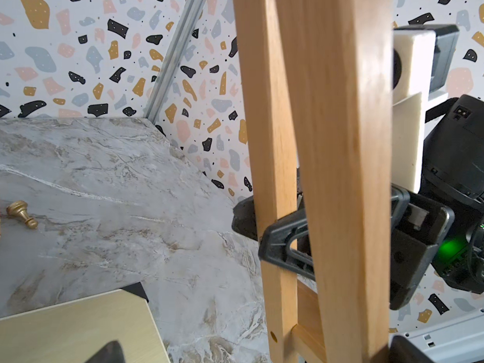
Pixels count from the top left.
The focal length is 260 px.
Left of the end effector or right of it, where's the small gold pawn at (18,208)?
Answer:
Left
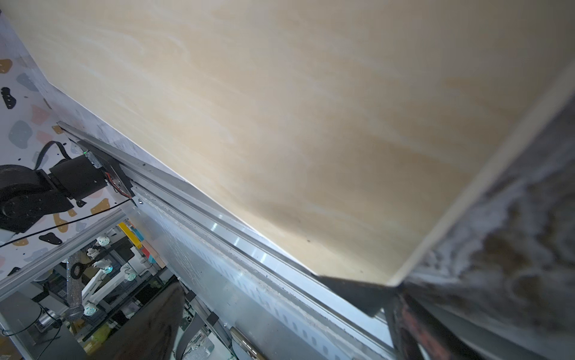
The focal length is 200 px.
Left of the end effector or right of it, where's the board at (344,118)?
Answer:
Right
